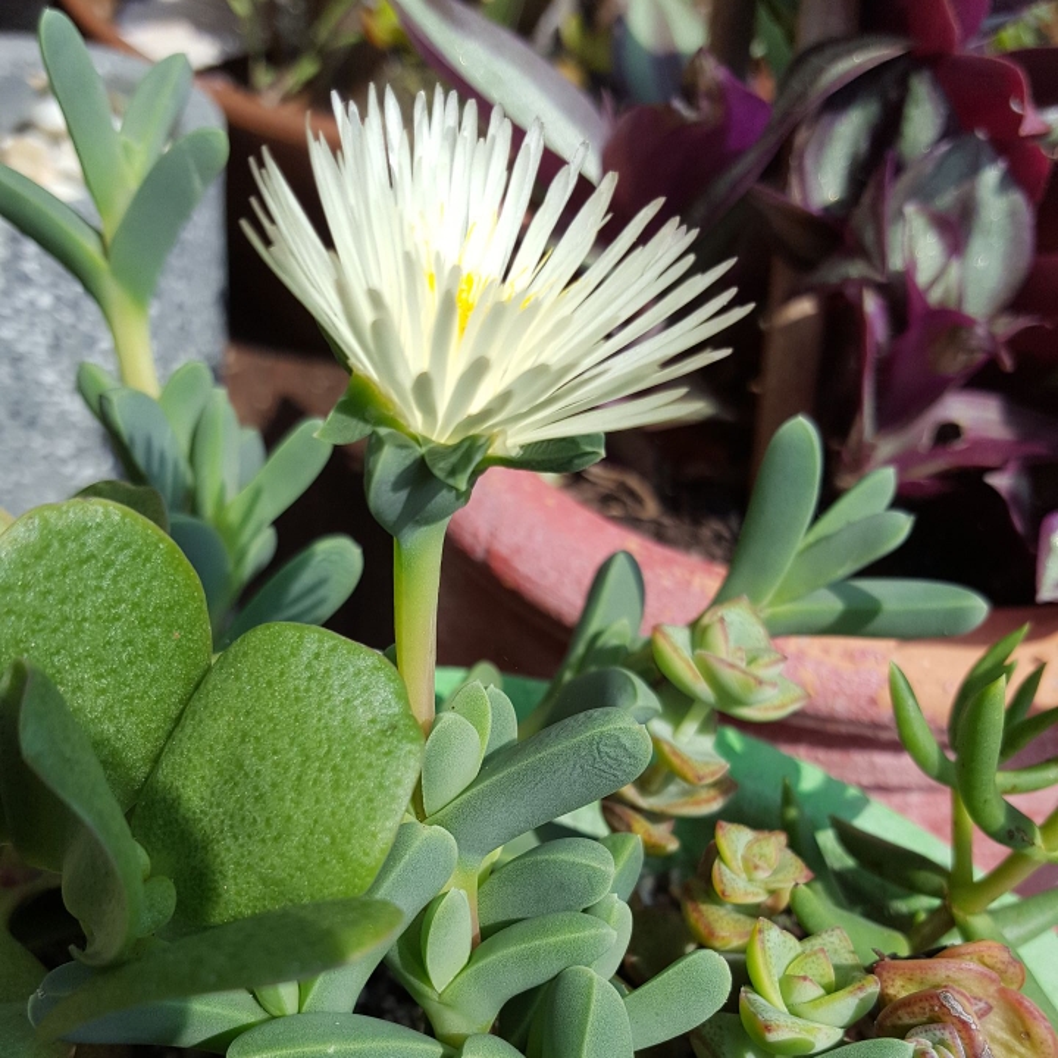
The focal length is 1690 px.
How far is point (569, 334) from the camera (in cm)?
15.2
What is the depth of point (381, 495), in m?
0.14
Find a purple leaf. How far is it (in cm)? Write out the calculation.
Pixel: (792, 110)
Edges: (689, 222), (869, 37)
Apparent size = √((869 − 689)² + (222 − 37)²) = 258 px
Real size ≈ 4.2 cm
Depth = focal length × real size ÷ apparent size = 1690 × 4.2 ÷ 258 = 27.5 cm
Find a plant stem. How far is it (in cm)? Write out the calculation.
Pixel: (418, 614)
Edges: (419, 529), (423, 732)
Apparent size = √((423 − 419)² + (732 − 529)²) = 203 px
Real size ≈ 1.9 cm
Depth = focal length × real size ÷ apparent size = 1690 × 1.9 ÷ 203 = 15.8 cm
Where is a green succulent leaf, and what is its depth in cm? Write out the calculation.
Pixel: (232, 958)
Edges: (41, 1020), (397, 911)
Apparent size = √((397 − 41)² + (1020 − 911)²) = 372 px
Real size ≈ 2.8 cm
Depth = focal length × real size ÷ apparent size = 1690 × 2.8 ÷ 372 = 12.7 cm
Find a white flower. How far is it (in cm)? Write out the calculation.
Pixel: (487, 284)
Edges: (257, 169), (703, 407)
Apparent size = √((703 − 257)² + (407 − 169)²) = 506 px
Real size ≈ 4.5 cm
Depth = focal length × real size ÷ apparent size = 1690 × 4.5 ÷ 506 = 15.0 cm
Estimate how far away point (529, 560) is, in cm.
27.8
